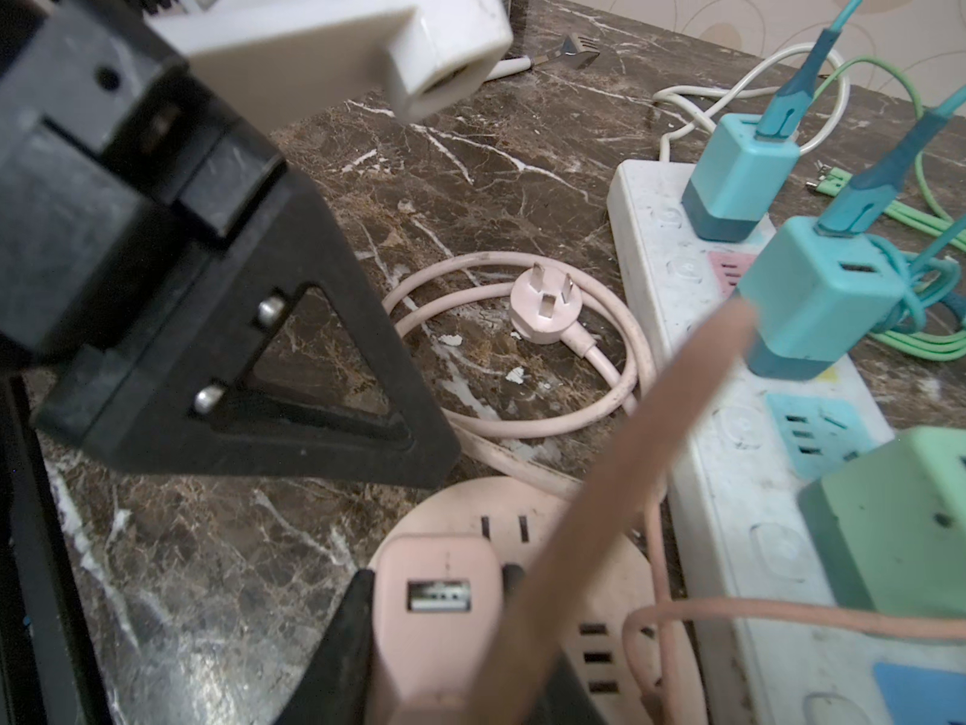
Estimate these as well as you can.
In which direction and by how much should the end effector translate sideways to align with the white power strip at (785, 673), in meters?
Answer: Right: 0.095 m.
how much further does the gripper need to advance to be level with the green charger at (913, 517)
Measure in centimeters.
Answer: Approximately 1.0 cm.
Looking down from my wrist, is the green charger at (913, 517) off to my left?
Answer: No.
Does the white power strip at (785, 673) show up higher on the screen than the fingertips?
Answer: No.
